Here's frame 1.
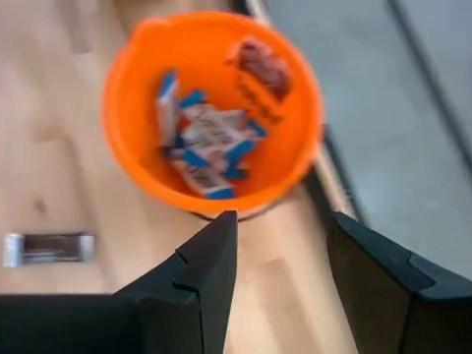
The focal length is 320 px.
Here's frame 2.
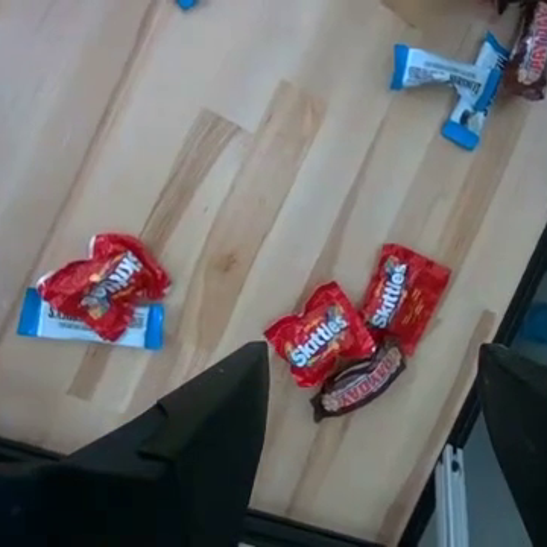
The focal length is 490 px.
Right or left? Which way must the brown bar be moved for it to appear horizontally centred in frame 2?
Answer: left
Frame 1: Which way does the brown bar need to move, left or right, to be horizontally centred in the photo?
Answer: right
